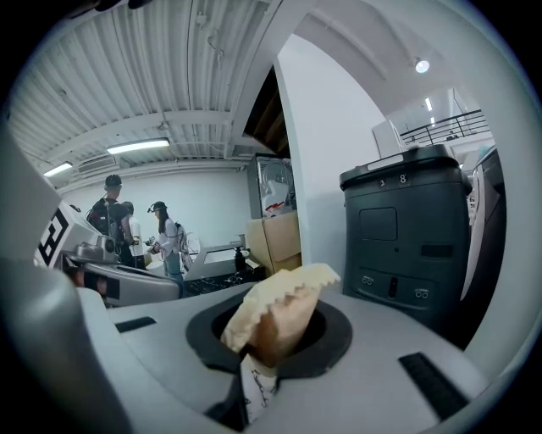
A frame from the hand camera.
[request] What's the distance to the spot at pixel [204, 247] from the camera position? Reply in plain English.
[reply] The camera sees the spot at pixel [204, 247] at a depth of 285.1 centimeters.
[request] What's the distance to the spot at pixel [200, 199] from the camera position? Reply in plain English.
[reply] The camera sees the spot at pixel [200, 199] at a depth of 289.1 centimeters.
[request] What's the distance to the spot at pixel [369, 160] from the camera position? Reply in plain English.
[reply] The camera sees the spot at pixel [369, 160] at a depth of 107.5 centimeters.
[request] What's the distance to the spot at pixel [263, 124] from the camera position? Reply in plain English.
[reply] The camera sees the spot at pixel [263, 124] at a depth of 181.7 centimeters.
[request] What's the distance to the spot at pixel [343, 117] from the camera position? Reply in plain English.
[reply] The camera sees the spot at pixel [343, 117] at a depth of 93.9 centimeters.
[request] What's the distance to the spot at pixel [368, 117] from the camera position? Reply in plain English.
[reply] The camera sees the spot at pixel [368, 117] at a depth of 128.5 centimeters.
